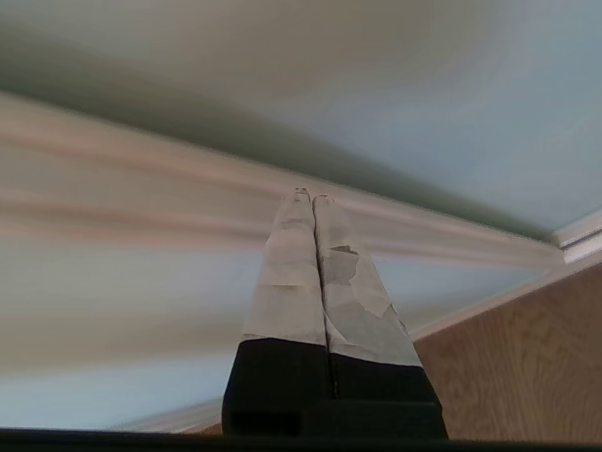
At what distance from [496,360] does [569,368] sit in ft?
0.327

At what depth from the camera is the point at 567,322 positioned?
25.41 inches

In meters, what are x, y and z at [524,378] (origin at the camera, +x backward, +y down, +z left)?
(-0.670, 0.246, -0.358)

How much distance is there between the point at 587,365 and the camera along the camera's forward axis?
0.624 metres

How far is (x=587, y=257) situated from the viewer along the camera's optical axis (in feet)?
1.936

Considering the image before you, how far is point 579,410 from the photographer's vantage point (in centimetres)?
62.4

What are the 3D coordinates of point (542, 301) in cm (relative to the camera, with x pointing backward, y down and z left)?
(-66.9, 12.0, -38.4)

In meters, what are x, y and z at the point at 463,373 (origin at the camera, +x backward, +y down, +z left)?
(-0.726, 0.259, -0.283)

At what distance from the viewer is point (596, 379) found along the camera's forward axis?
61.7 cm

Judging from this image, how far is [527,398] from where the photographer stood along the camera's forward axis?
26.14 inches

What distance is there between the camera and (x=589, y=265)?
622 mm

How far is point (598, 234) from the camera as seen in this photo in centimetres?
56.8

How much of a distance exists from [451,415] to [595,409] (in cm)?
21.1

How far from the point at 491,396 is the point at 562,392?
0.334 ft

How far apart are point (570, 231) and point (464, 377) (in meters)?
0.307

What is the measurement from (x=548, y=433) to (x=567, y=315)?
7.16 inches

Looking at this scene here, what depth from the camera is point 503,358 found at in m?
0.692
